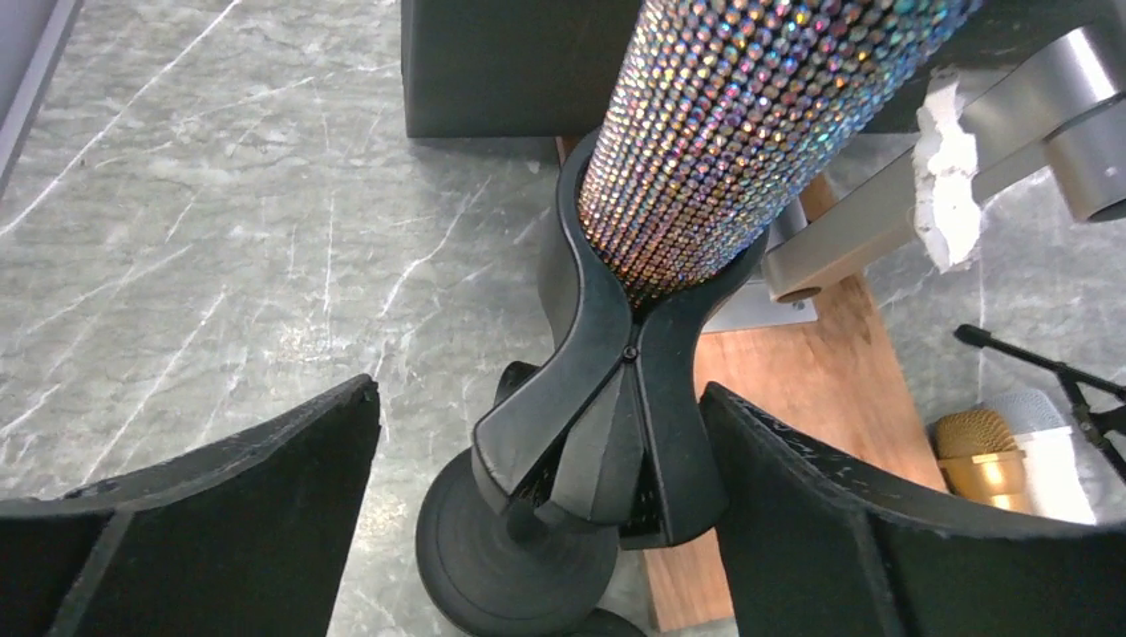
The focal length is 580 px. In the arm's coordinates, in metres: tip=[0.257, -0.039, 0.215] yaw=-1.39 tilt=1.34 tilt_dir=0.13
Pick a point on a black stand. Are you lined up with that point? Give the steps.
Black stand: pixel (588, 461)
Where the gripper would land if lowered vertically: (538, 389)
Error right in the picture ≈ 0.006 m
Error up in the picture ≈ -0.025 m
Picture right, in the arm's axes = (cos(yaw), sin(yaw)) = (cos(-1.39), sin(-1.39)) = (0.180, -0.984)
Picture up, in the arm's axes = (-sin(yaw), cos(yaw)) = (0.984, 0.180)
Move = error right × picture right + error up × picture up = 0.006 × (0.180, -0.984) + (-0.025) × (0.984, 0.180) = (-0.024, -0.010) m
Goal = tip + move = (0.257, -0.039) + (-0.024, -0.010) = (0.233, -0.049) m
Distance to move = √((-0.024)² + (-0.010)²) = 0.026 m
Lined up (within 0.02 m)? 0.026 ≥ 0.02, so no
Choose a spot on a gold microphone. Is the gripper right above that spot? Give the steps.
Gold microphone: pixel (979, 454)
Where the gripper would land if lowered vertically: (538, 389)
Error right in the picture ≈ 0.319 m
Error up in the picture ≈ 0.036 m (as if seen from straight overhead; perspective puts the point's pixel below the landing spot)
Picture right, in the arm's axes = (cos(yaw), sin(yaw)) = (cos(-1.39), sin(-1.39)) = (0.180, -0.984)
Picture up, in the arm's axes = (-sin(yaw), cos(yaw)) = (0.984, 0.180)
Move = error right × picture right + error up × picture up = 0.319 × (0.180, -0.984) + 0.036 × (0.984, 0.180) = (0.093, -0.307) m
Goal = tip + move = (0.257, -0.039) + (0.093, -0.307) = (0.350, -0.346) m
Distance to move = √(0.093² + (-0.307)²) = 0.321 m
Lined up (within 0.02 m)? 0.321 ≥ 0.02, so no
